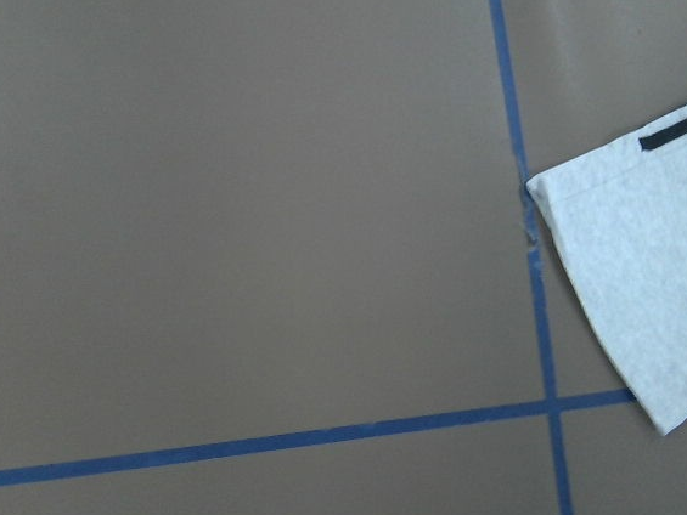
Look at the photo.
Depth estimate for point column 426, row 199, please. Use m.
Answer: 0.396
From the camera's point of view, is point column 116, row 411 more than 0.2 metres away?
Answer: yes
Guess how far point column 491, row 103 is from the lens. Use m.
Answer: 0.413
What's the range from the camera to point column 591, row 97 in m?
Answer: 0.424
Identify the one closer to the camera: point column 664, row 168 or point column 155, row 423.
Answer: point column 155, row 423
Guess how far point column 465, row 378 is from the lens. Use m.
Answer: 0.381
